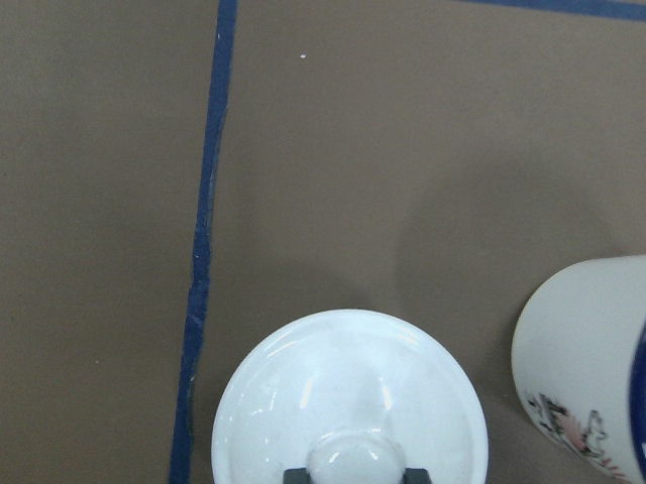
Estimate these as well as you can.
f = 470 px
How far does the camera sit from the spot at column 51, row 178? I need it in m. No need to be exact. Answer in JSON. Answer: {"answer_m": 0.23}
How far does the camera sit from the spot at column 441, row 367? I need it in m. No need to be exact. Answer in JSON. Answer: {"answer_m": 0.19}
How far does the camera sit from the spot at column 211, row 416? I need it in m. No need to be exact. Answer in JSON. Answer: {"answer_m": 0.23}
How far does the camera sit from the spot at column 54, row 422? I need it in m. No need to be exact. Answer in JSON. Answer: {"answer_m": 0.23}
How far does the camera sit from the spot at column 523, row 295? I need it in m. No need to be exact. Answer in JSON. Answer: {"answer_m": 0.24}
